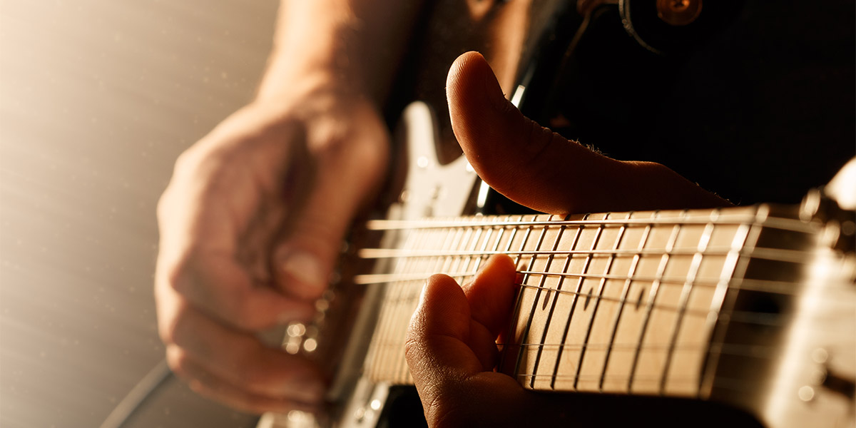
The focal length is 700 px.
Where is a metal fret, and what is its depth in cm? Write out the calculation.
Position in the image: (732, 295)
Opposite edges: (705, 391), (759, 206)
Apparent size = √((759 - 705)² + (391 - 206)²) = 193 px
True size ≈ 4.2 cm
Distance = focal length × true size / apparent size = 700 × 4.2 / 193 = 15.2 cm
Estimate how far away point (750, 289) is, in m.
0.152
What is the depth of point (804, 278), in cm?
14.8
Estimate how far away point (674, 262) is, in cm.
17.3
